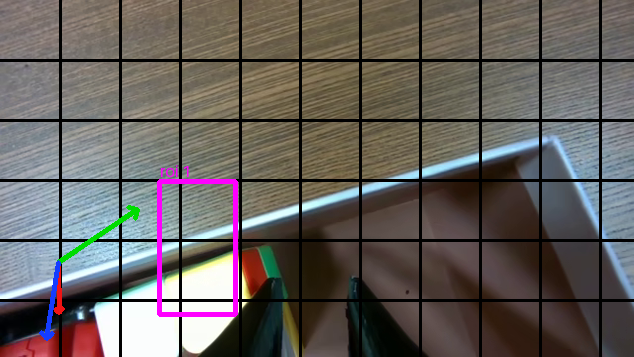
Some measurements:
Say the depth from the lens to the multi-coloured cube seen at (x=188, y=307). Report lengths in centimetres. 9.7
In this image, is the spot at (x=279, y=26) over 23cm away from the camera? No.
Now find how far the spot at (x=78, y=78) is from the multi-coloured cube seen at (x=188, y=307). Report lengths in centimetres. 15.0
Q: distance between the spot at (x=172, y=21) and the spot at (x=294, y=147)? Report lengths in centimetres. 10.0
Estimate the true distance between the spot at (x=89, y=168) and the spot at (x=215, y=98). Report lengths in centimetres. 7.3
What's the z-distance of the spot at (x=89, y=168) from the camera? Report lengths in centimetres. 16.3
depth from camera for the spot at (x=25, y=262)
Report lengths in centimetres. 15.6
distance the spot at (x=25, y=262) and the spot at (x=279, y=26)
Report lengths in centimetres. 17.4
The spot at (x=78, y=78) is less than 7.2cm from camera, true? No.
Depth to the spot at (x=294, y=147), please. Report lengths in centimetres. 15.9
